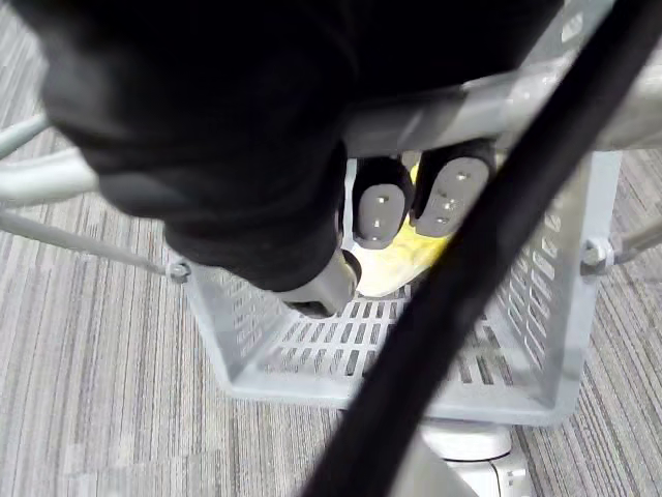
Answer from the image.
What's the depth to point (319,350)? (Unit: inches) ~12.9 inches.
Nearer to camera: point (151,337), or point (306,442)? Point (306,442).
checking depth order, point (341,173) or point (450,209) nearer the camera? Point (341,173).
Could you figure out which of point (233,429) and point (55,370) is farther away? Point (55,370).
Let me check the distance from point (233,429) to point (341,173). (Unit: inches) ~27.4 inches.
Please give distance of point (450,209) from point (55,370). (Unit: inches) ~39.4 inches.
